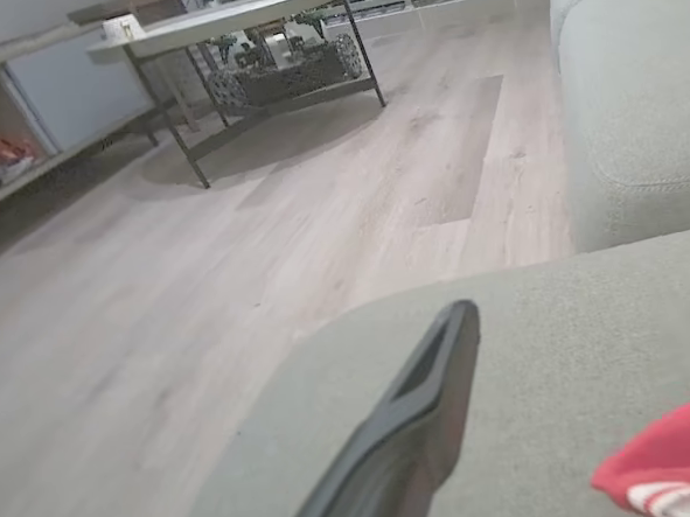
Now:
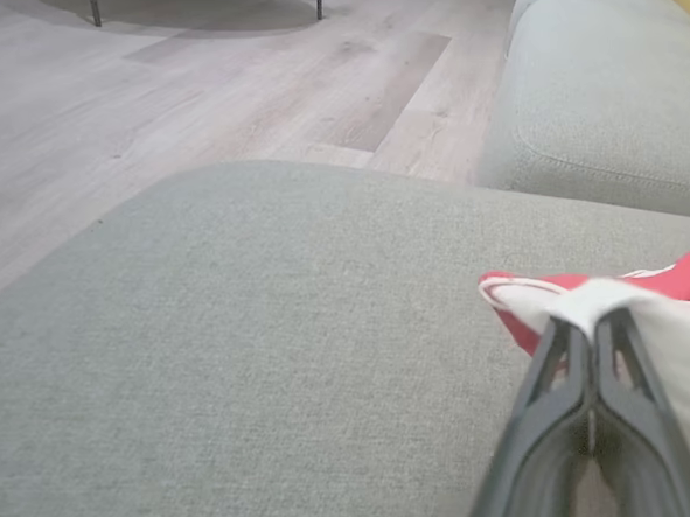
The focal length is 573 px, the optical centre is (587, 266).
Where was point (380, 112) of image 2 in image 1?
[463, 175]
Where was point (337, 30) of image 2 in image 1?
[402, 110]
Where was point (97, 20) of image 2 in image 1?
[205, 183]
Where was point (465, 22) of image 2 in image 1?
[510, 54]
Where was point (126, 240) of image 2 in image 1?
[264, 457]
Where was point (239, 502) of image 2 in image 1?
out of view
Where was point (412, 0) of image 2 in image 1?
[457, 52]
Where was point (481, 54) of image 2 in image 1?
[536, 79]
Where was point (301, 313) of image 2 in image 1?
[446, 504]
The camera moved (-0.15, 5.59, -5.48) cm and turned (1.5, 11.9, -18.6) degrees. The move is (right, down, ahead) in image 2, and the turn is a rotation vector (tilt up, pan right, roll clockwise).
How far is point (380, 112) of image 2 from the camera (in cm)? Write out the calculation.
Match in image 1: (463, 175)
Lens distortion: small
Without the rotation = (463, 175) rotated by (-1.5, -11.9, 18.6) degrees = (370, 128)
Shift in y = 128 - 112 = 16 px
Pixels from centre = 128 - 266 = -138 px
Depth = (focal length · move down - pixels from centre · move ahead) / shift = (573 · 5.59 - (-138) · (-5.48)) / 16 = (3203.07 - 756.24) / 16 = 2446.83 / 16 = 152.9 cm
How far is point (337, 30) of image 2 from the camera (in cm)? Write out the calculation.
Match in image 1: (402, 110)
Lens distortion: small
Without the rotation = (402, 110) rotated by (-1.5, -11.9, 18.6) degrees = (328, 39)
Shift in x = 328 - 337 = -9 px, too small to triangulate
Depth ≈ 205.7 cm
